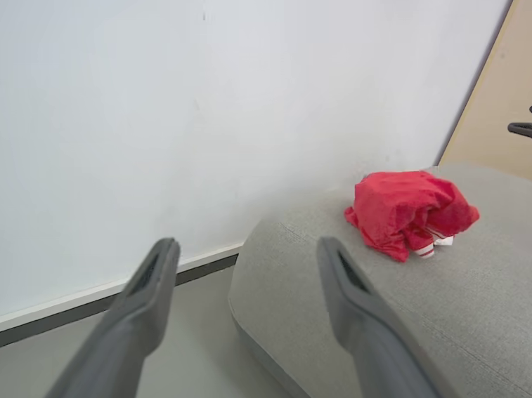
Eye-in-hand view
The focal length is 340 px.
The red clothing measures 14.2 cm across.
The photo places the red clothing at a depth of 46.8 cm.
